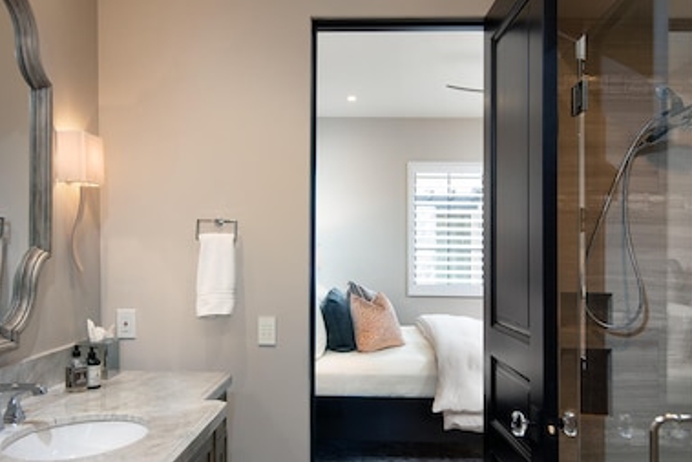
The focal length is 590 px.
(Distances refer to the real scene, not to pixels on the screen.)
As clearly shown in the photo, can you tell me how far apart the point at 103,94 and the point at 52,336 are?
1043 mm

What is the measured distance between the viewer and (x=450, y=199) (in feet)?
20.3

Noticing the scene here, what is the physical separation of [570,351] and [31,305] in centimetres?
193

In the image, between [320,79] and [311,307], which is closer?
[311,307]

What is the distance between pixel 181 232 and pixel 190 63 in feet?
2.34

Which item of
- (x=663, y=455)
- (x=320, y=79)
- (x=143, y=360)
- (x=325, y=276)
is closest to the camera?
(x=663, y=455)

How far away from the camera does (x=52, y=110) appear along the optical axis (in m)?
2.04

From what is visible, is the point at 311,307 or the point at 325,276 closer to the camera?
the point at 311,307

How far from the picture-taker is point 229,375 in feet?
7.82

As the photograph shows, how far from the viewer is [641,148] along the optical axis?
2.13 metres

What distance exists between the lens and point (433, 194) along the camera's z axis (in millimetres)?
6206

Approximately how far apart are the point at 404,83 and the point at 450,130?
4.36 ft

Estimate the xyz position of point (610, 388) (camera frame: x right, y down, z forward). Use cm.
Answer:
(94, 56, 219)

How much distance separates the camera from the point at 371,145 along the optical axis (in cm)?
618

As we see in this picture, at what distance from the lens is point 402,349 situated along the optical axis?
4.30 metres

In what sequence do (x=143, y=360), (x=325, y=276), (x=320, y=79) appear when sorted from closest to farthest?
(x=143, y=360) → (x=320, y=79) → (x=325, y=276)

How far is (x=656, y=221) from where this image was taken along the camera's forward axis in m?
2.09

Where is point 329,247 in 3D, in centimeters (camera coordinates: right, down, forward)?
(-18, 17, 616)

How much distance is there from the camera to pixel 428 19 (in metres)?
2.52

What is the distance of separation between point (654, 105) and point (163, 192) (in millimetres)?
1858

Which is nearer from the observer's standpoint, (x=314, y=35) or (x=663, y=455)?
(x=663, y=455)

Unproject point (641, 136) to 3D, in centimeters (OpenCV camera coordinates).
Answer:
(101, -32, 213)

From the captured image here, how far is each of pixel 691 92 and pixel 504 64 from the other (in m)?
0.57
